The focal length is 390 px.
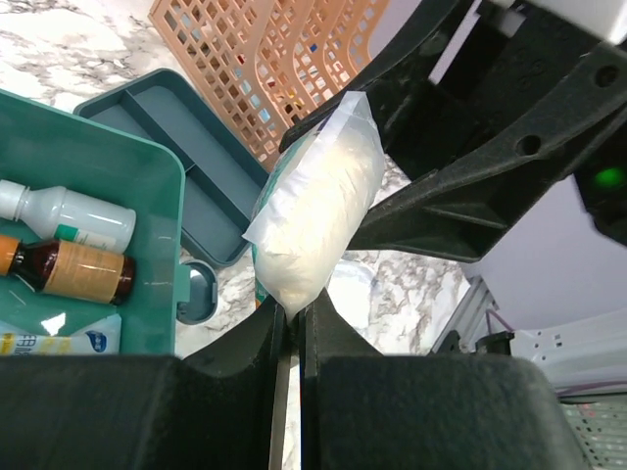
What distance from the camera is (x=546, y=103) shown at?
0.478 ft

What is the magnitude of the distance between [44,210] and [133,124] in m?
0.16

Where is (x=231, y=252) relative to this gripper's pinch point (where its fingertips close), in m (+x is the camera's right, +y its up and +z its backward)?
(-0.092, 0.005, -0.299)

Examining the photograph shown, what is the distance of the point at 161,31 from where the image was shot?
1.619 ft

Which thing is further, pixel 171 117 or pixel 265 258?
pixel 171 117

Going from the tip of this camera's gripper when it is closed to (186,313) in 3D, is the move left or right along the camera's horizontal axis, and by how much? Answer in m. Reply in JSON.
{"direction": "left", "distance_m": 0.087}

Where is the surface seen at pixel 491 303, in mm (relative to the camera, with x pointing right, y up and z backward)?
(395, -143, -867)

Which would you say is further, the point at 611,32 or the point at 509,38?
the point at 509,38

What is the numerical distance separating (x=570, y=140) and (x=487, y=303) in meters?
0.78

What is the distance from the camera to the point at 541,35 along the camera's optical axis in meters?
0.16

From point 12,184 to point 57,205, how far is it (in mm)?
34

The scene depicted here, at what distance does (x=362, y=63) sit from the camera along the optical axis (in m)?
0.69

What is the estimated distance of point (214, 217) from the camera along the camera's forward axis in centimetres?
45.0

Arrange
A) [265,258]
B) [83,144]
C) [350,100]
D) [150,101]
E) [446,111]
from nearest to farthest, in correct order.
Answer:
[265,258] < [350,100] < [446,111] < [83,144] < [150,101]

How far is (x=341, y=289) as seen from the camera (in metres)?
0.51

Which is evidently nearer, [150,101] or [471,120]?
[471,120]

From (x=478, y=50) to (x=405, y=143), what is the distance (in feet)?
0.19

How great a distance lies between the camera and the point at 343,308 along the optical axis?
0.50m

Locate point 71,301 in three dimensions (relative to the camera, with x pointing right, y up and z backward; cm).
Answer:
(-20.4, -5.0, -31.5)

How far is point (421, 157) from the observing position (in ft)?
0.71

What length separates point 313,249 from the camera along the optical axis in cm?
10.0

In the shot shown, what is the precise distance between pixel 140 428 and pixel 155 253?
29.5cm

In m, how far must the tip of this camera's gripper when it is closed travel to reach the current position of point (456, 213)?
0.07

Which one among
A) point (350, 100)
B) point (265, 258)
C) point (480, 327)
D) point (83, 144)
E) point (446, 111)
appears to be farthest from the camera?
point (480, 327)

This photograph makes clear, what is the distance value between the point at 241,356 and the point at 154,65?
19.74 inches

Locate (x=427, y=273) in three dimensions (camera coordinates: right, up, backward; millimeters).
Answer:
(212, -64, -735)

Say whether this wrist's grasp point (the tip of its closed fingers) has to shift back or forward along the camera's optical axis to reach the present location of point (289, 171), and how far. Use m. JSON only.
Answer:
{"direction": "back", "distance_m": 0.040}
